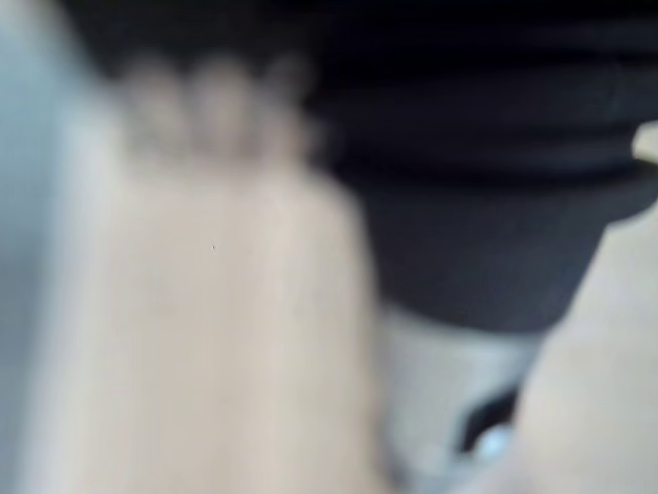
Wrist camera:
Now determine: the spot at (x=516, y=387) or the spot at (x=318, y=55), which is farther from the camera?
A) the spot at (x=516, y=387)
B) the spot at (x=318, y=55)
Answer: A) the spot at (x=516, y=387)
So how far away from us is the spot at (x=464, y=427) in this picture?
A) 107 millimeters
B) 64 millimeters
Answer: A) 107 millimeters
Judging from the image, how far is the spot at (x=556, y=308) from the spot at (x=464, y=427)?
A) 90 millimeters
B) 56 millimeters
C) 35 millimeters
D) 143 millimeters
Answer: B) 56 millimeters
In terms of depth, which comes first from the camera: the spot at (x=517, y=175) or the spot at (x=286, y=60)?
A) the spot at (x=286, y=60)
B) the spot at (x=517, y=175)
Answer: B) the spot at (x=517, y=175)
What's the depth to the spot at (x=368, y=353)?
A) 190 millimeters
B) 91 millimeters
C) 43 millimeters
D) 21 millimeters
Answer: A) 190 millimeters
